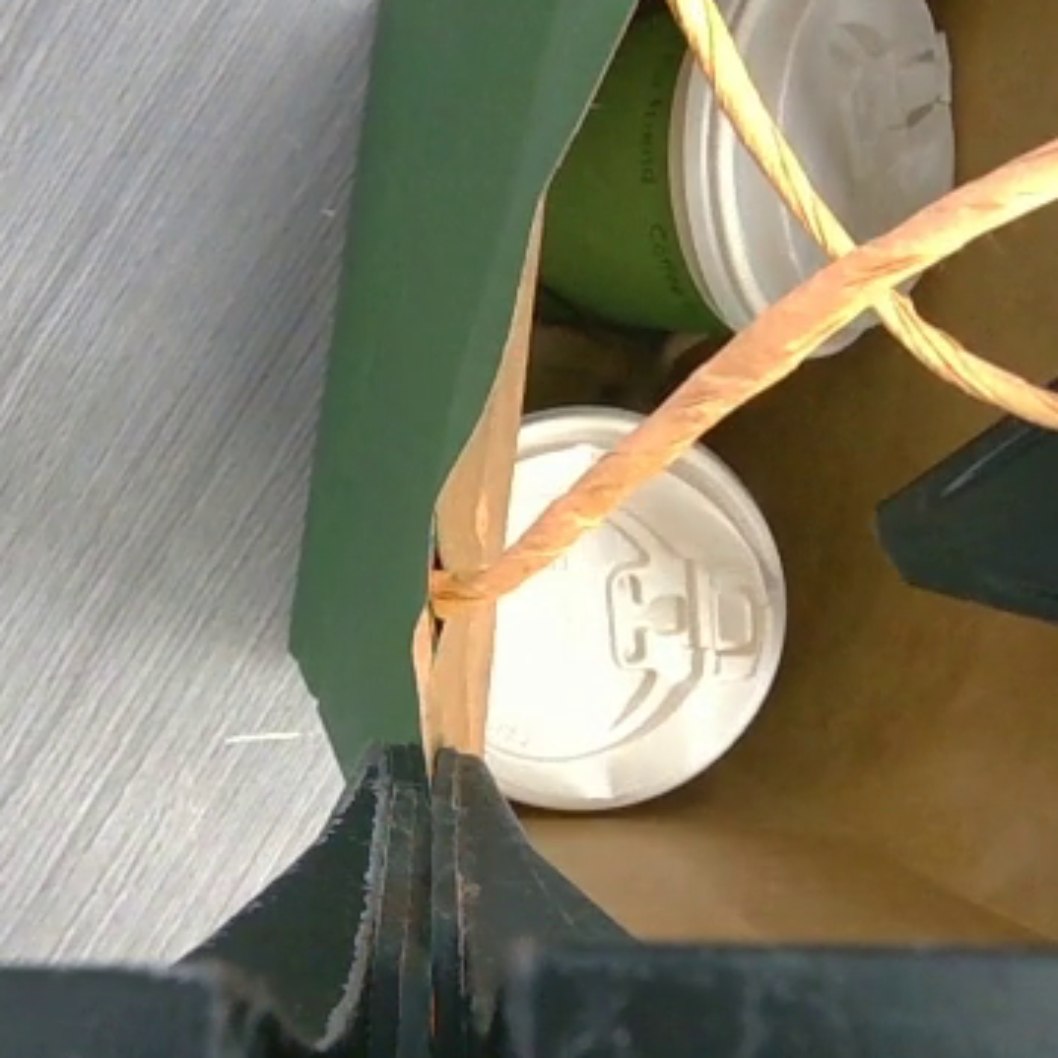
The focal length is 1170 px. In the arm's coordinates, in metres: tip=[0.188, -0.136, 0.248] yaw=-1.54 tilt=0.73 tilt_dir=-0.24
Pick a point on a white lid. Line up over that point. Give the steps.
White lid: pixel (636, 648)
Spot straight below the gripper: (262, 552)
Gap right in the picture ≈ 0.068 m
Gap up in the picture ≈ -0.006 m
Picture right, in the arm's axes = (cos(yaw), sin(yaw)) = (cos(-1.54), sin(-1.54)) = (0.031, -1.000)
Picture up, in the arm's axes = (-sin(yaw), cos(yaw)) = (1.000, 0.031)
Move = gap right * picture right + gap up * picture up = 0.068 * (0.031, -1.000) + (-0.006) * (1.000, 0.031) = (-0.004, -0.068) m
Goal = tip + move = (0.188, -0.136) + (-0.004, -0.068) = (0.184, -0.204) m
Length of the move = sqrt((-0.004)^2 + (-0.068)^2) = 0.068 m
Lined up before the move (within 0.02 m)? 0.068 >= 0.02, so no
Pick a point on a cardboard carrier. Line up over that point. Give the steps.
Cardboard carrier: pixel (958, 772)
Spot straight below the gripper: (262, 552)
Gap right in the picture ≈ 0.114 m
Gap up in the picture ≈ -0.024 m
Picture right, in the arm's axes = (cos(yaw), sin(yaw)) = (cos(-1.54), sin(-1.54)) = (0.031, -1.000)
Picture up, in the arm's axes = (-sin(yaw), cos(yaw)) = (1.000, 0.031)
Move = gap right * picture right + gap up * picture up = 0.114 * (0.031, -1.000) + (-0.024) * (1.000, 0.031) = (-0.020, -0.115) m
Goal = tip + move = (0.188, -0.136) + (-0.020, -0.115) = (0.168, -0.251) m
Length of the move = sqrt((-0.020)^2 + (-0.115)^2) = 0.117 m
Lined up before the move (within 0.02 m)? 0.117 >= 0.02, so no
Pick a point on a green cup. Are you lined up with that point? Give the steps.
Green cup: pixel (616, 264)
Spot straight below the gripper: (262, 552)
Gap right in the picture ≈ 0.078 m
Gap up in the picture ≈ 0.080 m
Picture right, in the arm's axes = (cos(yaw), sin(yaw)) = (cos(-1.54), sin(-1.54)) = (0.031, -1.000)
Picture up, in the arm's axes = (-sin(yaw), cos(yaw)) = (1.000, 0.031)
Move = gap right * picture right + gap up * picture up = 0.078 * (0.031, -1.000) + 0.080 * (1.000, 0.031) = (0.082, -0.076) m
Goal = tip + move = (0.188, -0.136) + (0.082, -0.076) = (0.270, -0.212) m
Length of the move = sqrt(0.082^2 + (-0.076)^2) = 0.112 m
Lined up (within 0.02 m)? 0.112 >= 0.02, so no
